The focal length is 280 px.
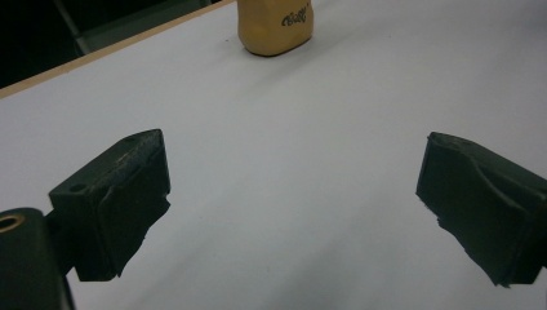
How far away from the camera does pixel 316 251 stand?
13.9 cm

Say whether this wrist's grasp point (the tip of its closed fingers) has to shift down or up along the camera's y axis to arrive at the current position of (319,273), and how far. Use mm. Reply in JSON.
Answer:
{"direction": "down", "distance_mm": 53}

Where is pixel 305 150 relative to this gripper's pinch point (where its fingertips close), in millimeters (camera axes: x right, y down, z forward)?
(12, -5, 80)

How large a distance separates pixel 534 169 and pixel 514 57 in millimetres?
143

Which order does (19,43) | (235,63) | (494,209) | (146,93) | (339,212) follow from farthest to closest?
1. (19,43)
2. (235,63)
3. (146,93)
4. (339,212)
5. (494,209)

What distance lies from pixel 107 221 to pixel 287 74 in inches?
9.10

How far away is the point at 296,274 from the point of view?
13.2 centimetres

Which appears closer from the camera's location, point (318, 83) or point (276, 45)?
point (318, 83)

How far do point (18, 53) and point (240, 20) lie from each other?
4.943 ft

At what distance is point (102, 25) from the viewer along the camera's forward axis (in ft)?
4.780

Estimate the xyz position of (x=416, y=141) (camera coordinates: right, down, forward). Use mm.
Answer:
(95, -9, 186)

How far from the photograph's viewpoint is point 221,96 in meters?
0.256

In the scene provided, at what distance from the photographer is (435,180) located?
0.286 ft

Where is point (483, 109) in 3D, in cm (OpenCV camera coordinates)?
(15.1, -3.3, 20.1)

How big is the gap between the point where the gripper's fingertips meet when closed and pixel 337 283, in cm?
6.1

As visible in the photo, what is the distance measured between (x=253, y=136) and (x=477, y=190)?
0.511 feet

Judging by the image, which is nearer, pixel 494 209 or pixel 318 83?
pixel 494 209

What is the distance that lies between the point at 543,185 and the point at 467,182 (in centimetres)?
1.5

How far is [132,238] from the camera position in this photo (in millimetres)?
76

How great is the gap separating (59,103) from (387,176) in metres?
0.319

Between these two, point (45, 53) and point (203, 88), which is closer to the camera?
point (203, 88)

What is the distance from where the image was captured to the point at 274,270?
135 millimetres

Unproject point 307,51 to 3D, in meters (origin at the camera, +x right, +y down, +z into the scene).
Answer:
(0.037, -0.112, 0.302)

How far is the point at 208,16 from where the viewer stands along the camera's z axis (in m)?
0.435

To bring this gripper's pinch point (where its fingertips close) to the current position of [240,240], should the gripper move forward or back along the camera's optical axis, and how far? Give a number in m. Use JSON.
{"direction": "forward", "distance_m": 0.037}

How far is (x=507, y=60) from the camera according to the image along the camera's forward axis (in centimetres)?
24.2

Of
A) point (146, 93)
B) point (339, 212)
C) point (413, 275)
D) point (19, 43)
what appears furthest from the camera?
point (19, 43)
